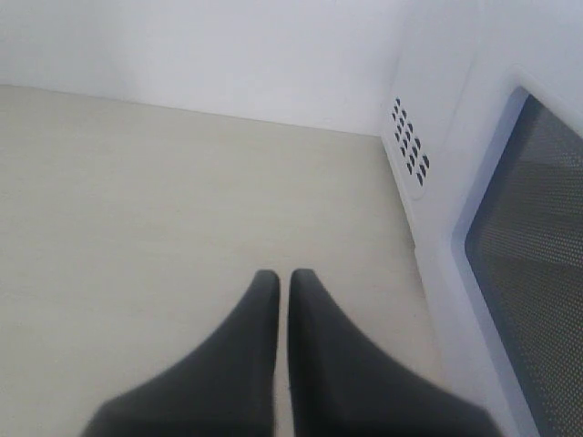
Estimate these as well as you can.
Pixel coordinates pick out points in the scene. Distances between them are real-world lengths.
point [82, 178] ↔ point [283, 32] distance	31.0 cm
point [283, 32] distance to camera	59.1 cm
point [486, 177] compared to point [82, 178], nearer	Point [486, 177]
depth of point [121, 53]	61.5 cm
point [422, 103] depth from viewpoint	49.2 cm
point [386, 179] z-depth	57.3 cm
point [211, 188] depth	50.5 cm
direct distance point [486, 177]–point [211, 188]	28.8 cm
